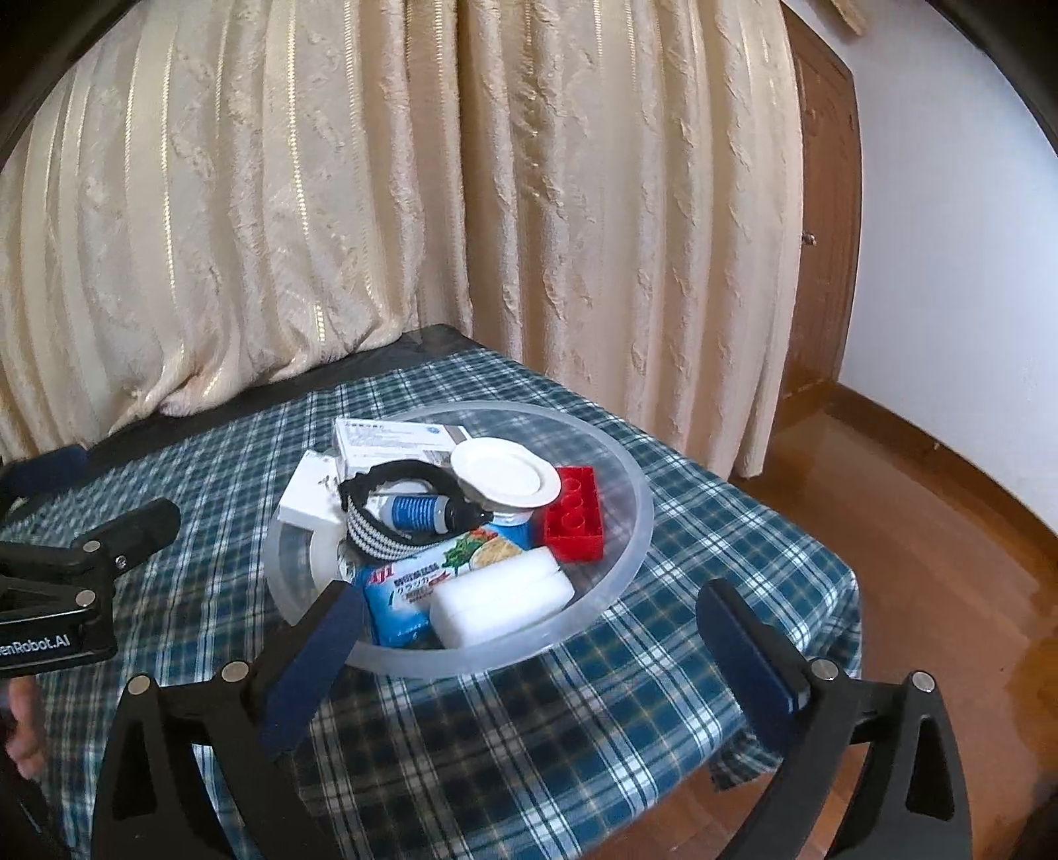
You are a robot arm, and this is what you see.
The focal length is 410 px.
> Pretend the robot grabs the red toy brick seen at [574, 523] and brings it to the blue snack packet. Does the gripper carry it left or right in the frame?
Left
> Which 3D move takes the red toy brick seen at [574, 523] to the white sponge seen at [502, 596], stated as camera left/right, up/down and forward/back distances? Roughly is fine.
1 inch to the left; 1 inch down; 3 inches back
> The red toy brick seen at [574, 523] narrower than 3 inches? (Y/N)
Y
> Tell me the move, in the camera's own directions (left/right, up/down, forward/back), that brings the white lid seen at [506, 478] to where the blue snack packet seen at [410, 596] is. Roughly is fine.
2 inches to the left; 2 inches down; 2 inches back
